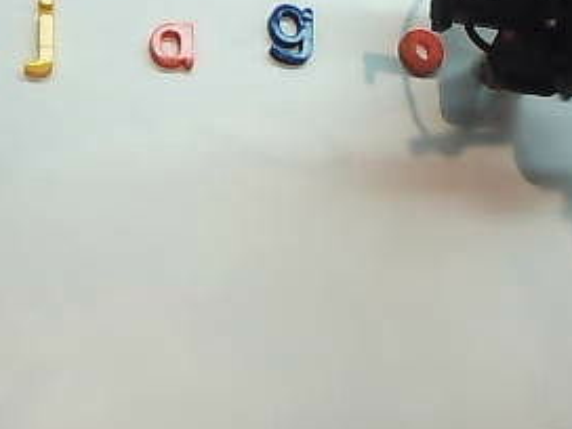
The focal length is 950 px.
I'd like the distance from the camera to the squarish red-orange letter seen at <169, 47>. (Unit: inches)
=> about 18.3 inches
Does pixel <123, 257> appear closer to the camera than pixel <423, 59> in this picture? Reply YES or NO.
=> YES
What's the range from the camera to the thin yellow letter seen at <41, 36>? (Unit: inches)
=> about 17.6 inches
